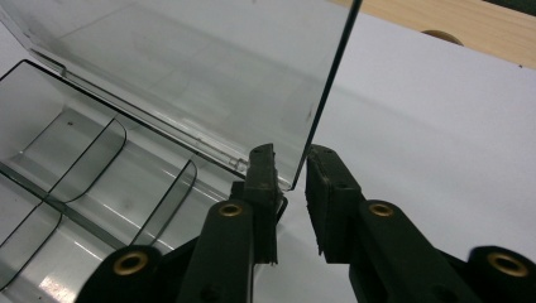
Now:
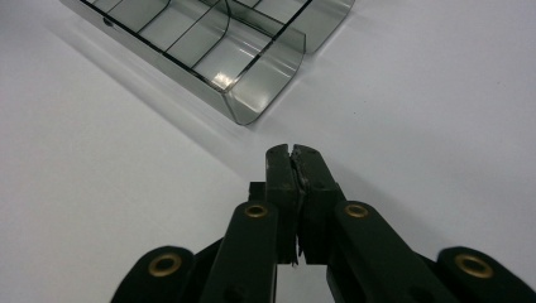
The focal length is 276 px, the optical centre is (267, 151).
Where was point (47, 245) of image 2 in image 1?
out of view
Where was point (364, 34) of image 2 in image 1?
[294, 261]
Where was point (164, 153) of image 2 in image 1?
out of view
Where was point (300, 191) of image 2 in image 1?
on the gripper
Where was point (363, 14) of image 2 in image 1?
[291, 229]
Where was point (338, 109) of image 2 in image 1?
out of view
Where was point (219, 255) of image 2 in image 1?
on the gripper
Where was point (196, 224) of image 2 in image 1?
out of view
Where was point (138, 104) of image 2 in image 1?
out of view
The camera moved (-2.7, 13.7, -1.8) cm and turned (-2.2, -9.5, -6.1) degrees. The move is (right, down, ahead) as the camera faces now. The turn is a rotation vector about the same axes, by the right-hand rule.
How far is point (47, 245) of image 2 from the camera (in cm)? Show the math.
In image 1: out of view, so can't triangulate
Estimated depth ~ 15.0 cm
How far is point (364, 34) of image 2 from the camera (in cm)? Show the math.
In image 1: (294, 261)
Lens distortion: small
With the camera's turn undone = (294, 261) rotated by (2.2, 9.5, 6.1) degrees = (329, 256)
Parallax in y = 256 - 34 = 222 px
Pixels from centre = 256 - 151 = 105 px
Depth = (focal length * move down - pixels from centre * move ahead) / parallax = (276 * 13.7 - 105 * (-1.8)) / 222 = (3781.2 - (-189)) / 222 = 3970.2 / 222 = 17.9 cm
